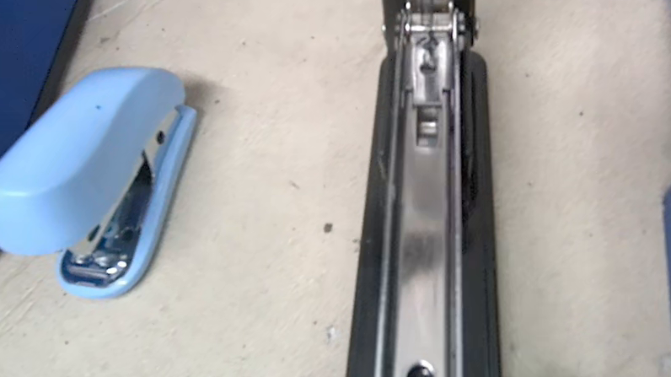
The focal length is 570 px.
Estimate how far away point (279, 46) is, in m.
0.20
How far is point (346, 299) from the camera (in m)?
0.15
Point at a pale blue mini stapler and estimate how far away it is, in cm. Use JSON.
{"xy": [77, 192], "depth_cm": 13.7}
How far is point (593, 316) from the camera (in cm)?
13.3
